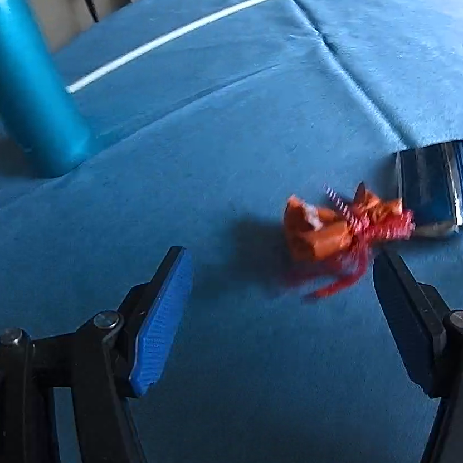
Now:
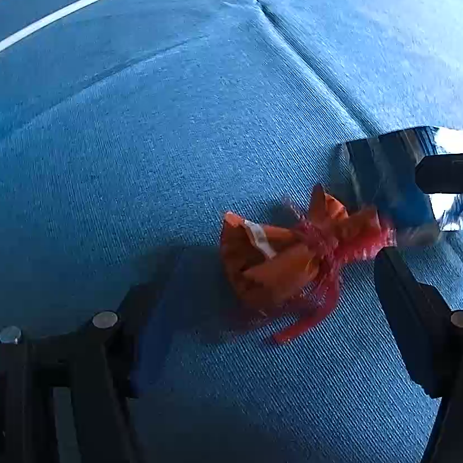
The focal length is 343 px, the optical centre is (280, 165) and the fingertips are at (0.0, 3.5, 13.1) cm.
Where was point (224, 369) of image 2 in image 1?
[270, 322]
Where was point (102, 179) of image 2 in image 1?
[193, 176]
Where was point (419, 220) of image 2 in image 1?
[441, 215]
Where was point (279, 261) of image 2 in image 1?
[325, 232]
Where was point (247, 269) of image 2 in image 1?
[301, 237]
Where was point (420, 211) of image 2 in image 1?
[443, 209]
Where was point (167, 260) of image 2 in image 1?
[241, 234]
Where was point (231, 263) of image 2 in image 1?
[290, 233]
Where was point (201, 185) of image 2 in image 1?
[272, 179]
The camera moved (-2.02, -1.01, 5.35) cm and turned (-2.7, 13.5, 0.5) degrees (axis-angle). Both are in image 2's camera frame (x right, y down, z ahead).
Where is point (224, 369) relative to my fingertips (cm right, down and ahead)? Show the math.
Match in image 1: (270, 322)
Lens distortion: too large to triangulate
Estimated depth ≈ 12.0 cm
Right of the camera ≈ -2.3 cm
Down from the camera ≈ 8.3 cm
Offset = (right, down, depth) − fingertips = (-2.3, 8.3, 12.0) − (0.0, 3.5, 13.1) = (-2.3, 4.8, -1.1) cm
Would closing now pinch that exact spot? no
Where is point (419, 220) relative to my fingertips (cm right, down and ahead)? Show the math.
Match in image 1: (441, 215)
Lens distortion: large, but it mostly cancels out here
Corrected for the turn = (441, 215) rotated by (2.7, -13.5, -0.5) degrees = (350, 194)
Shift in x = 350 − 419 = -69 px
Pixels from centre = 350 − 280 = 70 px
Depth = (focal length × move right − pixels from centre × move ahead) ÷ shift = (343 × (-2.02) − 70 × 5.35) ÷ (-69) = (-692.86 − 374.5) ÷ (-69) = -1067.36 ÷ (-69) = 15.5 cm
Right of the camera ≈ 6.7 cm
Down from the camera ≈ 2.7 cm
Offset = (right, down, depth) − fingertips = (6.7, 2.7, 15.5) − (0.0, 3.5, 13.1) = (6.7, -0.8, 2.4) cm
Would closing now pinch that exact spot? no
